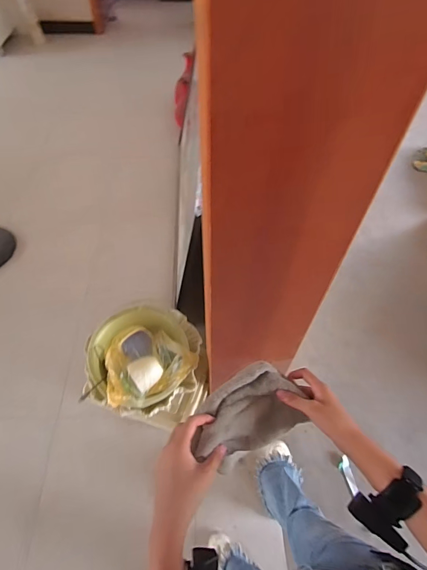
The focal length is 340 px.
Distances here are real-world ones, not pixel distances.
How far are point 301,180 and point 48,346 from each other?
5.166 feet

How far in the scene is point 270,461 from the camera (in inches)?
48.95

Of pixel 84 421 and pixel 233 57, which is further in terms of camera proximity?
pixel 84 421

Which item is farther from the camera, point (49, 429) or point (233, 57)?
point (49, 429)

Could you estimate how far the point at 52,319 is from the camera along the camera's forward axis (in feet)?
5.699

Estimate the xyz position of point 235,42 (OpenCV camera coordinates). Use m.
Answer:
(0.023, -0.253, 0.353)

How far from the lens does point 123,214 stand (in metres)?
1.918

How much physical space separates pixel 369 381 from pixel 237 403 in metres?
1.274

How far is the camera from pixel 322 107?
1.440ft

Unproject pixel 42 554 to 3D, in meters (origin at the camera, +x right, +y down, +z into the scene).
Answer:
(-0.616, 0.969, 1.220)

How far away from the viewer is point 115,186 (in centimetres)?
193.7

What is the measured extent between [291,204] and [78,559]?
144.0 cm

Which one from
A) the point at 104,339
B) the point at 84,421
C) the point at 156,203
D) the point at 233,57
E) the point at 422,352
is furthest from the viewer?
the point at 156,203

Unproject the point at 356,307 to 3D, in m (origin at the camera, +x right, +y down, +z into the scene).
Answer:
(0.747, 0.119, 1.768)

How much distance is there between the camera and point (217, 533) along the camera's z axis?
1.176m

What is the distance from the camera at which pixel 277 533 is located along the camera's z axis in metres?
1.214

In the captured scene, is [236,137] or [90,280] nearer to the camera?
[236,137]

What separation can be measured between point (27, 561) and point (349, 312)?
1696 mm

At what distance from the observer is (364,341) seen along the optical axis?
1693 millimetres

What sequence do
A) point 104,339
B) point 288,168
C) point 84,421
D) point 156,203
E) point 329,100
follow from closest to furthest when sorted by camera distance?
point 329,100
point 288,168
point 104,339
point 84,421
point 156,203

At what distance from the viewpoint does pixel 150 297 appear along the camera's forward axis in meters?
1.772

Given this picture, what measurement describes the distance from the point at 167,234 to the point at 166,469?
1.605 meters

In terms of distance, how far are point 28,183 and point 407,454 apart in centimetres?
230.3
